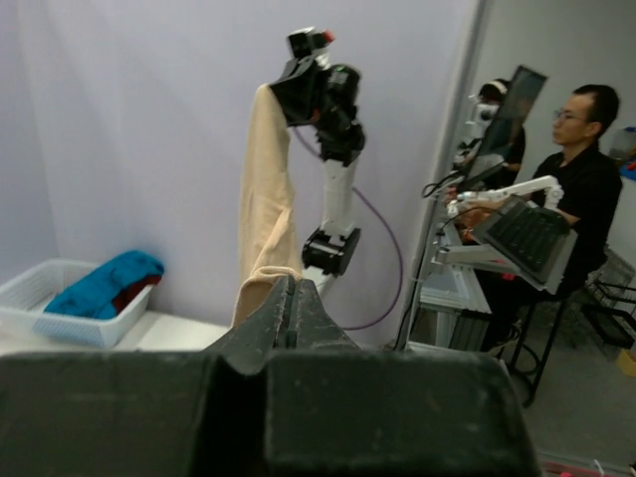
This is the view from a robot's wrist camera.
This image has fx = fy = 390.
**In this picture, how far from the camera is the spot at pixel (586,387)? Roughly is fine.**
224 cm

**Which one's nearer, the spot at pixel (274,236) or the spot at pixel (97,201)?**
the spot at pixel (274,236)

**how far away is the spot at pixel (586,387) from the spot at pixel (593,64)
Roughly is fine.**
230 cm

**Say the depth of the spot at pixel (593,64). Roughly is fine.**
290 cm

